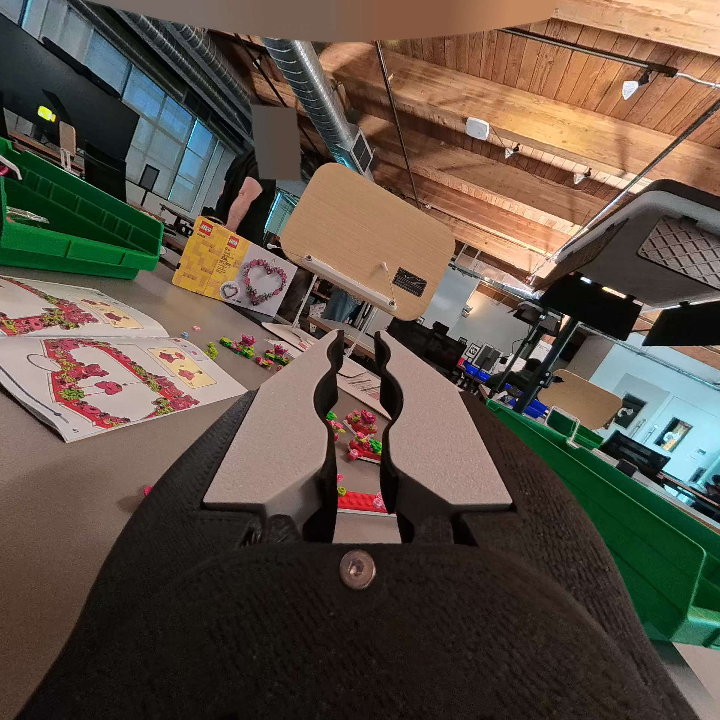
I need to know which of the red plate at x=360, y=501 and pixel x=450, y=372 is farther from the camera.
Pixel x=450, y=372
I need to know which of pixel x=136, y=504 and pixel x=148, y=243 is farther from the camera.
Pixel x=148, y=243
I need to know which of pixel x=315, y=634 and pixel x=490, y=356 is farther from the camera.
Pixel x=490, y=356
